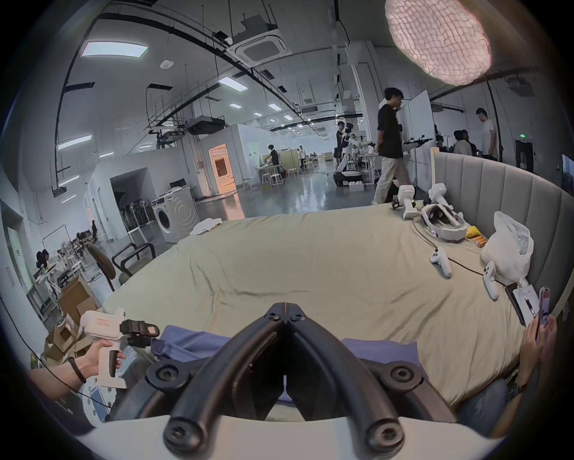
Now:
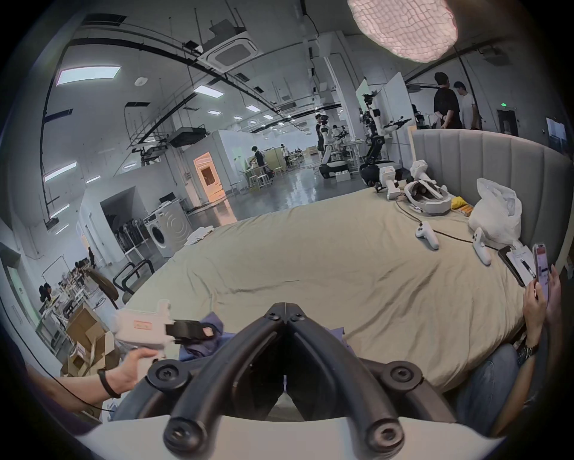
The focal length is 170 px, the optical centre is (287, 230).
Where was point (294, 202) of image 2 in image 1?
[303, 206]
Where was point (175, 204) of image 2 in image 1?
[185, 191]
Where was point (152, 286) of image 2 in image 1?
[152, 272]
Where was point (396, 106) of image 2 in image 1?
[418, 124]
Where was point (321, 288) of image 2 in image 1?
[332, 303]
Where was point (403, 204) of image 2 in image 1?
[419, 225]
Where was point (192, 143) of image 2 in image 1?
[209, 133]
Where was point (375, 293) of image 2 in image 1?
[386, 315]
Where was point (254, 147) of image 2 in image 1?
[270, 146]
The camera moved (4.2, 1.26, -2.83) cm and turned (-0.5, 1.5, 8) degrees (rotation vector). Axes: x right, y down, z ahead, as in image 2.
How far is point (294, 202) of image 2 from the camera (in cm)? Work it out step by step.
Same point in image 1: (303, 206)
Lens distortion: small
With the camera's turn undone = (303, 206) rotated by (0.5, -1.5, -8) degrees = (295, 203)
Parallax in x = 295 - 294 = 1 px, too small to triangulate
Depth ≈ 321.9 cm
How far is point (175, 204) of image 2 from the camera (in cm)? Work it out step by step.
Same point in image 1: (185, 191)
Lens distortion: too large to triangulate
Depth ≈ 250.3 cm
